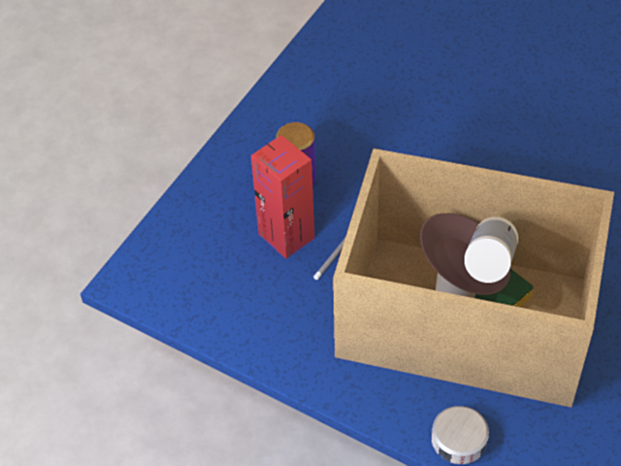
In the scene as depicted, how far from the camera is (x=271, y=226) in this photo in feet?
6.92

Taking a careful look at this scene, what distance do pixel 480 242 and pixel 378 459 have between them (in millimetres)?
857

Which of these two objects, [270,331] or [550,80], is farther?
[550,80]

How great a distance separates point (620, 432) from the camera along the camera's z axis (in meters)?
1.92

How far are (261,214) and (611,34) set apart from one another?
83.3 centimetres

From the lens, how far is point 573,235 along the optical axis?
2.01m

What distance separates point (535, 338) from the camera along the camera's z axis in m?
1.83

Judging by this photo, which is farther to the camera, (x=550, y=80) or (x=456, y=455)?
(x=550, y=80)

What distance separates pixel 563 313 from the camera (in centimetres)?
205.2

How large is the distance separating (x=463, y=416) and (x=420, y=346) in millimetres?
124

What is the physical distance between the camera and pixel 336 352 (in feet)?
6.58

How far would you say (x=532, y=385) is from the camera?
1.93 metres

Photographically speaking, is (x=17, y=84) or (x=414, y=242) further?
(x=17, y=84)

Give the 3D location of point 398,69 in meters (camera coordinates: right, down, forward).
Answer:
(0.169, -0.314, 2.407)

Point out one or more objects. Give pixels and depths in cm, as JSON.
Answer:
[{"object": "box", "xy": [283, 196], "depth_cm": 200.7}, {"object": "plate", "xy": [449, 251], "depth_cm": 198.6}]

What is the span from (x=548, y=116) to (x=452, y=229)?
0.43 m

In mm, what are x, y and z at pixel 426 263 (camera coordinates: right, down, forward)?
(196, 52, 2121)

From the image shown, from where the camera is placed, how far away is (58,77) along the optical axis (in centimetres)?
327.6
